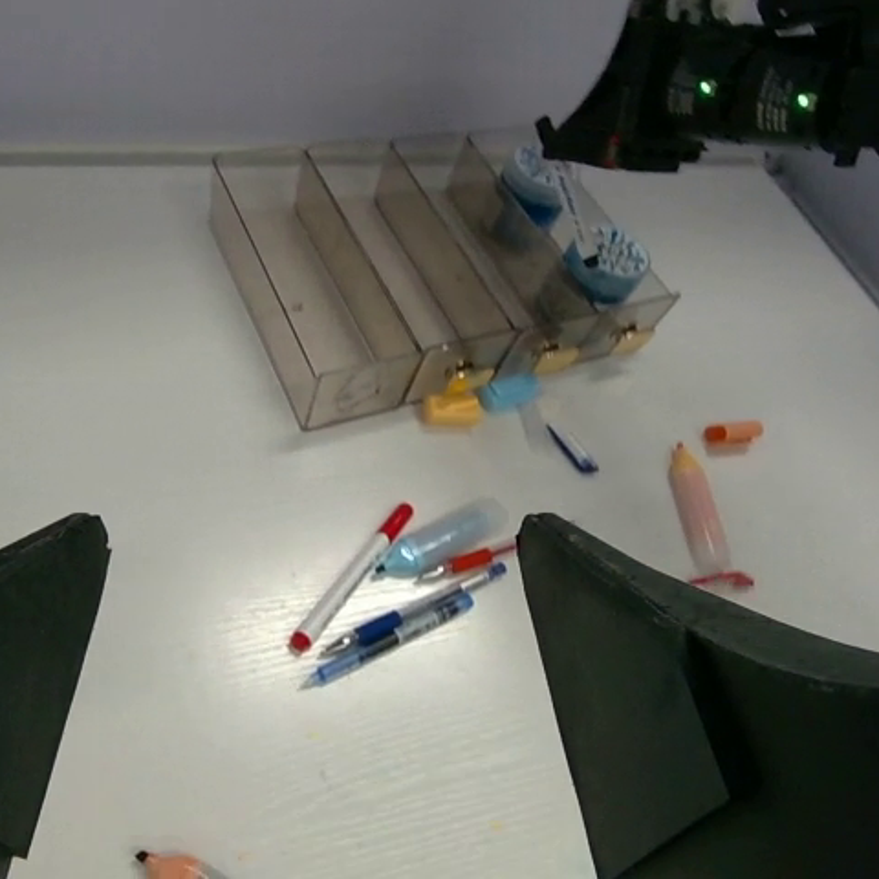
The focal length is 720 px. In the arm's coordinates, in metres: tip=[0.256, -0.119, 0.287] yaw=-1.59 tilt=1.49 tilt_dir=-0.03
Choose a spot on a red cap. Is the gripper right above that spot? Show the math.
Red cap: pixel (403, 511)
Where the gripper would land: (227, 776)
Gap right in the picture ≈ 0.102 m
Gap up in the picture ≈ 0.164 m
Picture right, in the arm's axes = (cos(yaw), sin(yaw)) = (cos(-1.59), sin(-1.59)) = (-0.019, -1.000)
Picture up, in the arm's axes = (-sin(yaw), cos(yaw)) = (1.000, -0.019)
Move = gap right · picture right + gap up · picture up = 0.102 · (-0.019, -1.000) + 0.164 · (1.000, -0.019) = (0.162, -0.105) m
New position = tip + move = (0.256, -0.119) + (0.162, -0.105) = (0.418, -0.224) m
Length of the move = √(0.162² + (-0.105)²) = 0.193 m
Lined up (within 0.02 m)? 0.193 ≥ 0.02, so no
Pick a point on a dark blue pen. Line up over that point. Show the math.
Dark blue pen: pixel (379, 627)
Where the gripper would land: (227, 776)
Gap right in the picture ≈ 0.083 m
Gap up in the picture ≈ 0.085 m
Picture right, in the arm's axes = (cos(yaw), sin(yaw)) = (cos(-1.59), sin(-1.59)) = (-0.019, -1.000)
Picture up, in the arm's axes = (-sin(yaw), cos(yaw)) = (1.000, -0.019)
Move = gap right · picture right + gap up · picture up = 0.083 · (-0.019, -1.000) + 0.085 · (1.000, -0.019) = (0.083, -0.085) m
New position = tip + move = (0.256, -0.119) + (0.083, -0.085) = (0.339, -0.204) m
Length of the move = √(0.083² + (-0.085)²) = 0.119 m
Already lined up (within 0.02 m)? 0.119 ≥ 0.02, so no
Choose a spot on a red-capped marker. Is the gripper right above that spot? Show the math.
Red-capped marker: pixel (363, 563)
Where the gripper would land: (227, 776)
Gap right in the picture ≈ 0.075 m
Gap up in the picture ≈ 0.126 m
Picture right, in the arm's axes = (cos(yaw), sin(yaw)) = (cos(-1.59), sin(-1.59)) = (-0.019, -1.000)
Picture up, in the arm's axes = (-sin(yaw), cos(yaw)) = (1.000, -0.019)
Move = gap right · picture right + gap up · picture up = 0.075 · (-0.019, -1.000) + 0.126 · (1.000, -0.019) = (0.125, -0.077) m
New position = tip + move = (0.256, -0.119) + (0.125, -0.077) = (0.381, -0.196) m
Length of the move = √(0.125² + (-0.077)²) = 0.147 m
Lined up (within 0.02 m)? 0.147 ≥ 0.02, so no
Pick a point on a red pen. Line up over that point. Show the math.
Red pen: pixel (466, 563)
Where the gripper would land: (227, 776)
Gap right in the picture ≈ 0.142 m
Gap up in the picture ≈ 0.132 m
Picture right, in the arm's axes = (cos(yaw), sin(yaw)) = (cos(-1.59), sin(-1.59)) = (-0.019, -1.000)
Picture up, in the arm's axes = (-sin(yaw), cos(yaw)) = (1.000, -0.019)
Move = gap right · picture right + gap up · picture up = 0.142 · (-0.019, -1.000) + 0.132 · (1.000, -0.019) = (0.129, -0.145) m
New position = tip + move = (0.256, -0.119) + (0.129, -0.145) = (0.385, -0.264) m
Length of the move = √(0.129² + (-0.145)²) = 0.194 m
Already lined up (within 0.02 m)? 0.194 ≥ 0.02, so no
